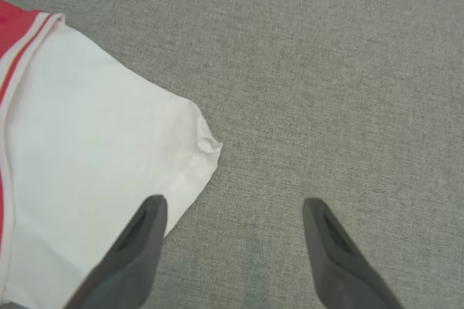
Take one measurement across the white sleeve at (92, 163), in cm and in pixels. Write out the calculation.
Physical size ≈ 13.0 cm
Edges: (7, 301), (145, 79)
Size in the image = √((145 − 7)² + (301 − 79)²) = 261 px
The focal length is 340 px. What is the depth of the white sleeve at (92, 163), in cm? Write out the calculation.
Distance = focal length × physical size / size in the image = 340 × 13.0 / 261 = 16.9 cm
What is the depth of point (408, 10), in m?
0.233
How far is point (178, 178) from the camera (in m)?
0.174
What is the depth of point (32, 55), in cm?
18.3
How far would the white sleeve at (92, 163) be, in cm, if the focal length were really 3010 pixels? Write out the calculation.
Distance = focal length × physical size / size in the image = 3010 × 13.0 / 261 = 149.9 cm
